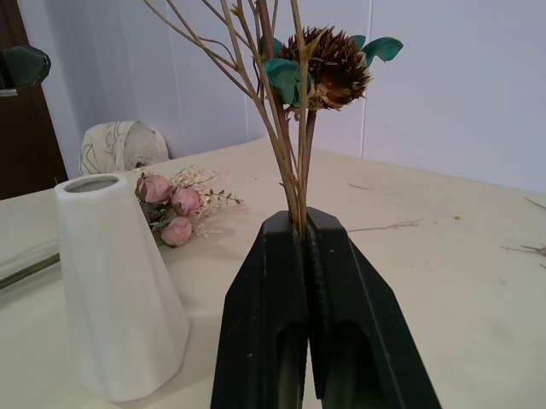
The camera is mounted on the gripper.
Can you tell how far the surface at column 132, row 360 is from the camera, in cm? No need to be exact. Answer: I'd say 21 cm.
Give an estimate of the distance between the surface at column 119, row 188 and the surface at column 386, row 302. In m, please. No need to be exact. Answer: Best guess: 0.18 m.
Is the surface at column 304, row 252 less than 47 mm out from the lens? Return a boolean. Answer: False
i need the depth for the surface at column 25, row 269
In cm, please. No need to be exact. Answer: I'd say 35 cm.
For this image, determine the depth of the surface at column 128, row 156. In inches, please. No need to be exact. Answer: I'd estimate 47 in.
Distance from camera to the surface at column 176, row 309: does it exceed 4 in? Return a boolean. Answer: True
